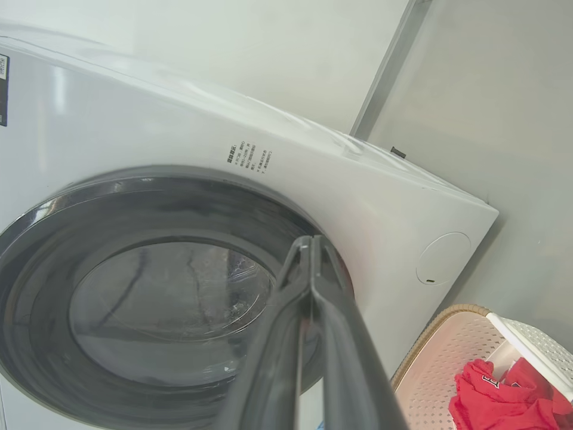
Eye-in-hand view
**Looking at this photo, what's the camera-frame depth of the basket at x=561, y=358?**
10.8 inches

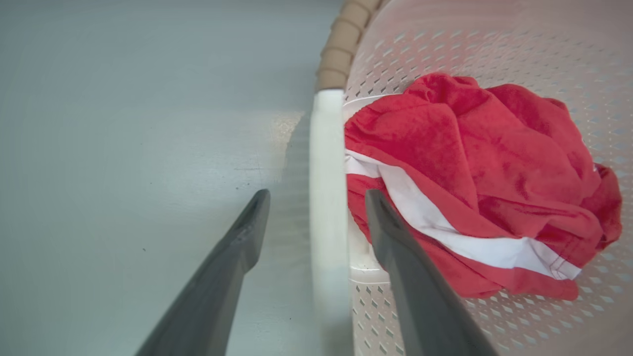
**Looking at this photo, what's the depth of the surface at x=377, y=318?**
7.2 inches

